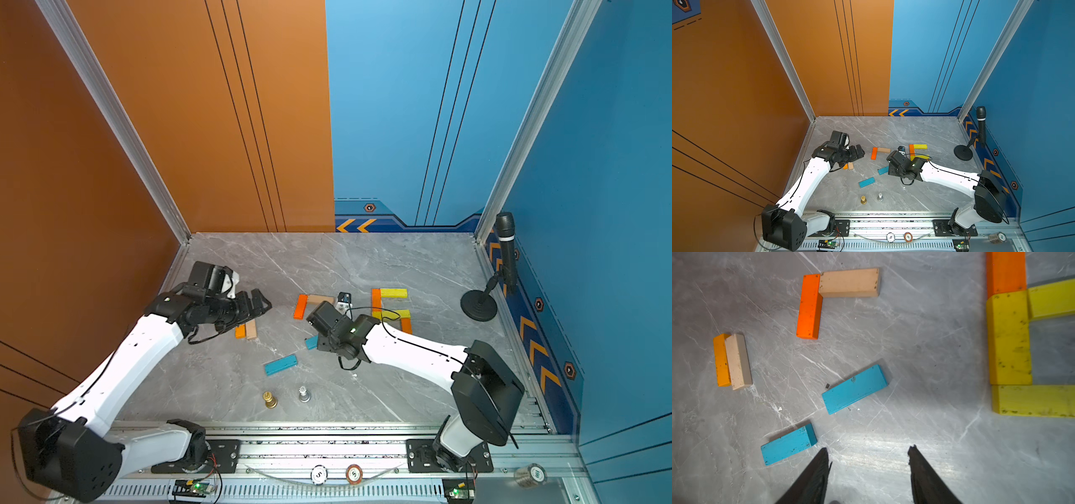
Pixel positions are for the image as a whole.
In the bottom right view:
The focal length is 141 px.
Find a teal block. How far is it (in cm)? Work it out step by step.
Position in the image: (855, 389)
Edge pixels: (825, 403), (883, 374)
Size in the image = √((883 - 825)² + (403 - 374)²) = 65 px
Actual size ≈ 9.0 cm
Distance = focal length × actual size / size in the image = 141 × 9.0 / 65 = 19.5 cm
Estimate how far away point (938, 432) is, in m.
0.172
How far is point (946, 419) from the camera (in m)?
0.170
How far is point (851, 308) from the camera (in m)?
0.209
